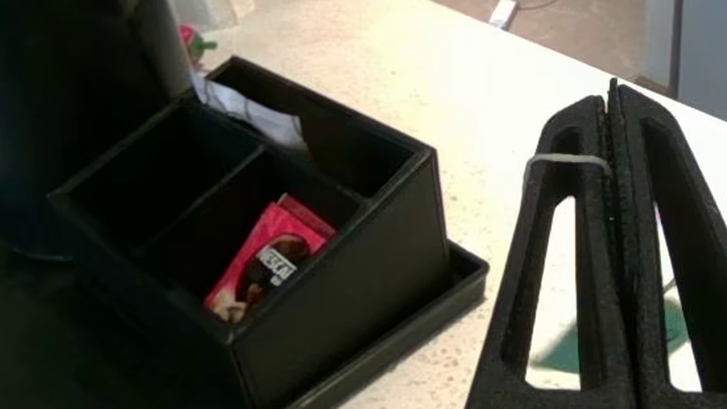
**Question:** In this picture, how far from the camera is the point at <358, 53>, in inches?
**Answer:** Roughly 26.8 in

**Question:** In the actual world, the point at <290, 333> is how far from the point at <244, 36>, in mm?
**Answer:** Roughly 424 mm

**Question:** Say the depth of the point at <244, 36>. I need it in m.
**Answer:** Roughly 0.741 m

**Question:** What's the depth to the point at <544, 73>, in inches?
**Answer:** Roughly 24.2 in

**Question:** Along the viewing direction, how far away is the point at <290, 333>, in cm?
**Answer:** Roughly 37.1 cm

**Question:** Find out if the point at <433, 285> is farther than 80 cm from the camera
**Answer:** Nope

